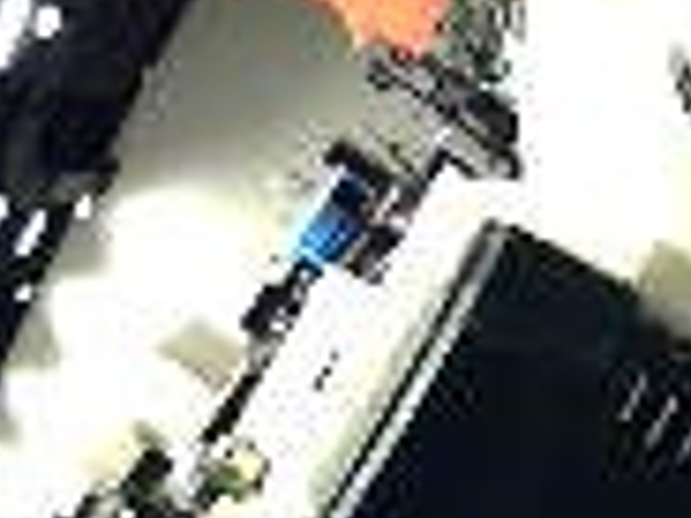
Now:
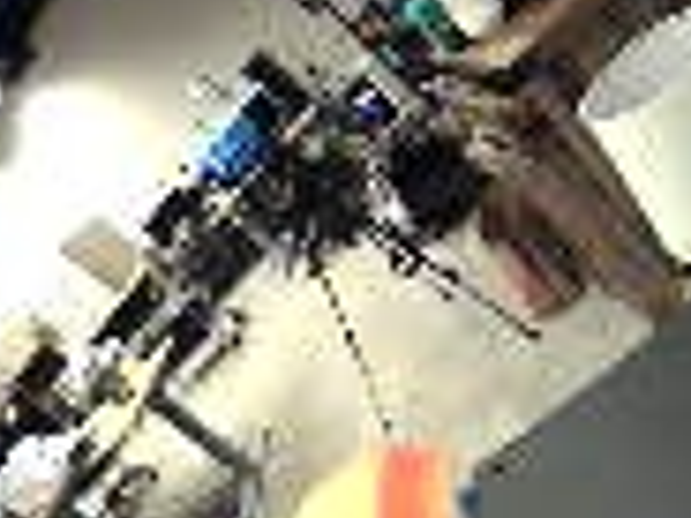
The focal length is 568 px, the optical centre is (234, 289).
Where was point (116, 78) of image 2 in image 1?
[197, 182]
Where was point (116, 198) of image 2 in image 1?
[211, 300]
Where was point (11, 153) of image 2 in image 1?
[102, 262]
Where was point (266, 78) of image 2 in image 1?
[348, 162]
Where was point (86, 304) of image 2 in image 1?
[190, 404]
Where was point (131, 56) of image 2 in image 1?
[210, 159]
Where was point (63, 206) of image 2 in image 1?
[159, 310]
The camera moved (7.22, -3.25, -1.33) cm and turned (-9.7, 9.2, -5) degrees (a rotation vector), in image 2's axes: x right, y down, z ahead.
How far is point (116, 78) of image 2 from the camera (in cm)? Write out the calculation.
In image 1: (197, 182)
Lens distortion: too large to triangulate
Depth ≈ 583.2 cm
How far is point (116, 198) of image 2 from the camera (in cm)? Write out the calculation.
In image 1: (211, 300)
Lens distortion: small
Corrected for the turn = (211, 300) rotated by (9.7, -9.2, 5) degrees = (121, 196)
Parallax in x = 121 - 116 = 5 px, too small to triangulate
Depth ≈ 611.7 cm
